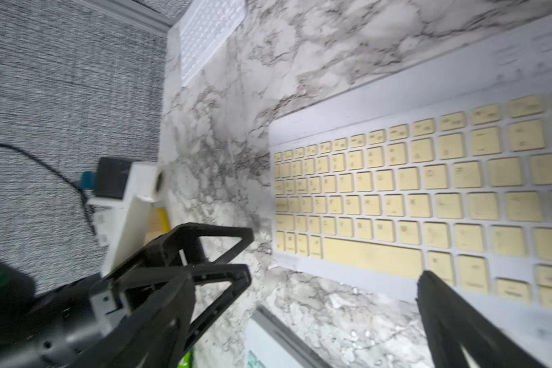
Q1. How far to the left or right of where the gripper is pointing is the pale yellow keypad @ (473,267) in mm?
A1. Right: 101 millimeters

Q2. In gripper-forward terms, how far away is the pale yellow keypad @ (473,267) from the tips in mm?
A2. 35 millimeters

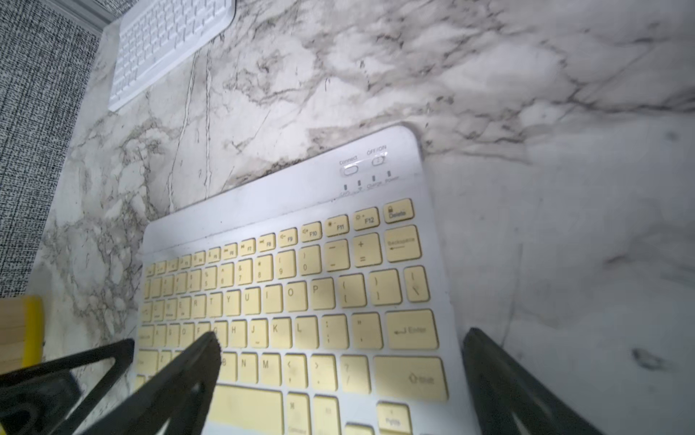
Q3. How far to the left or right of where the gripper is pointing is the pale yellow keypad @ (365,243) in mm?
A3. Right: 12 millimeters

Q4. In gripper-forward terms, how far away is the pale yellow keypad @ (365,243) from the tips in mm?
A4. 37 millimeters

